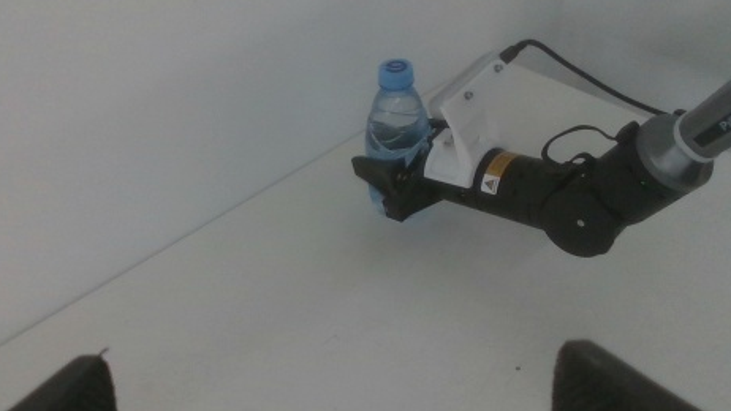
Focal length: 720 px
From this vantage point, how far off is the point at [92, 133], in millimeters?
614 millimeters.
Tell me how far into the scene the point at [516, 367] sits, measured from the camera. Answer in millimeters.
595 millimeters.
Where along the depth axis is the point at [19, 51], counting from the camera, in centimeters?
53.3 centimeters.
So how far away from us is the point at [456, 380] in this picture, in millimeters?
591 millimeters.
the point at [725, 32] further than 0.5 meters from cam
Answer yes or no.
Yes.
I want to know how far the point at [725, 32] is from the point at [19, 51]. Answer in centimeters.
74.4 centimeters.
